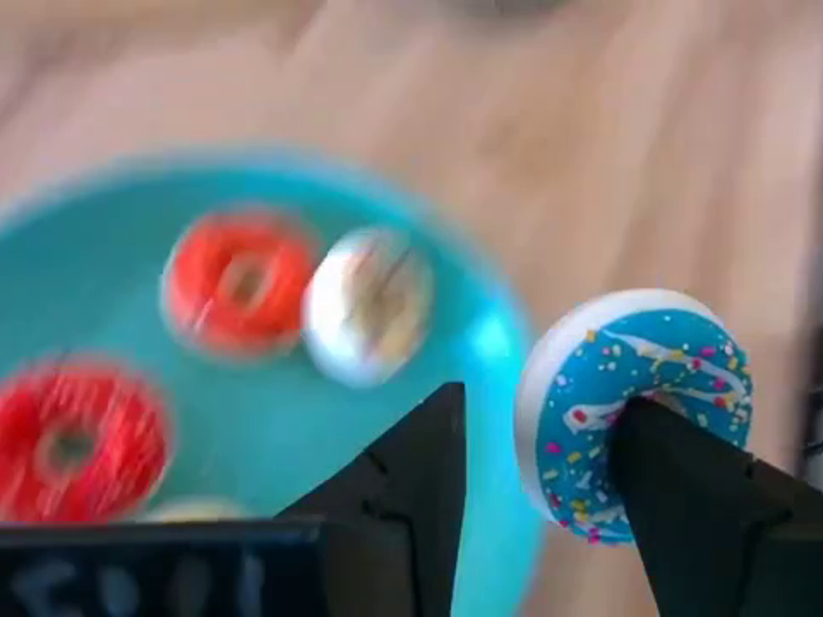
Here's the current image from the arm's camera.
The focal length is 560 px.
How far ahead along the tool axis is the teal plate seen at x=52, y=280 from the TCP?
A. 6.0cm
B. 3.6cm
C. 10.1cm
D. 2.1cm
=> A
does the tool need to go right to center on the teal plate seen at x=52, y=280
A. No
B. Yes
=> A
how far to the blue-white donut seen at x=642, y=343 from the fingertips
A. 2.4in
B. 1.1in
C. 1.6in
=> B
